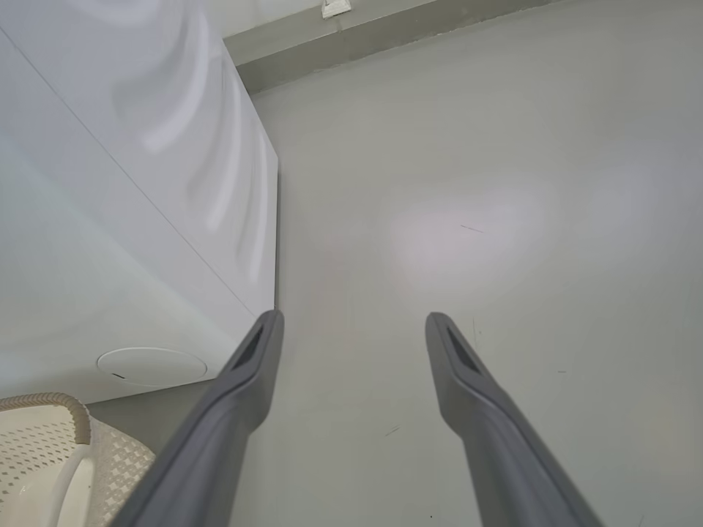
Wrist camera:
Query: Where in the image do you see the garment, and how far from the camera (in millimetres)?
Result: I can't spot any garment.
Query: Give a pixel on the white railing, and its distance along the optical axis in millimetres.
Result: No white railing in view, so I can't say.
Query: Where in the image do you see the wall skirting, and how far from the camera (in millimetres)?
Result: (373, 37), 784 millimeters
Query: Report the point-to-point distance between the surface at (632, 130) and the surface at (445, 19).
Result: 486 millimeters.
